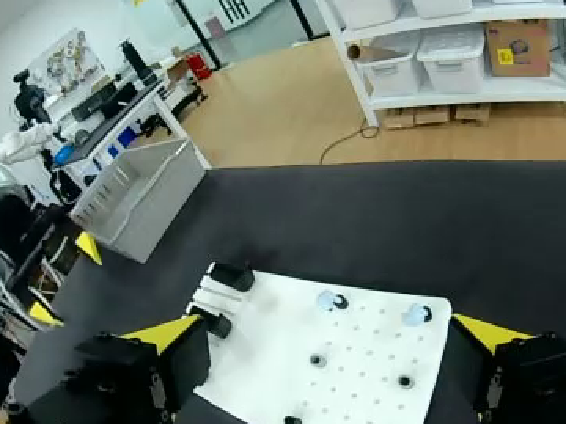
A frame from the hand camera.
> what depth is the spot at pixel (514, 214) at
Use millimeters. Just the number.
263
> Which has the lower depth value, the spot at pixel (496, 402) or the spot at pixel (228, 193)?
spot at pixel (496, 402)
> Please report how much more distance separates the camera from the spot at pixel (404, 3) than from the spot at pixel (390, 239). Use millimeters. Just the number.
908
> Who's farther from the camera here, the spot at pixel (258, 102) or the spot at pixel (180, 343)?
spot at pixel (258, 102)
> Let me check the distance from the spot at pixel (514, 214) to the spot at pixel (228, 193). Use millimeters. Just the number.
415
